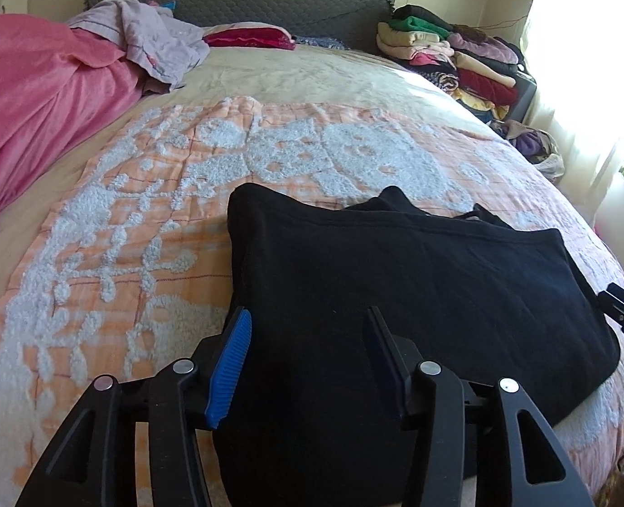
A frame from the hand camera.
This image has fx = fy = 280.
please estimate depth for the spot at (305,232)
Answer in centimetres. 19.7 centimetres
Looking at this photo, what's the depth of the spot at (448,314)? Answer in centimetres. 17.9 centimetres
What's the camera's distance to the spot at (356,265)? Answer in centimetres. 18.7 centimetres
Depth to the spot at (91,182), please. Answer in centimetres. 23.8 centimetres
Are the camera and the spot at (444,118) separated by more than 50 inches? No
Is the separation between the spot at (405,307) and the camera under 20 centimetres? Yes
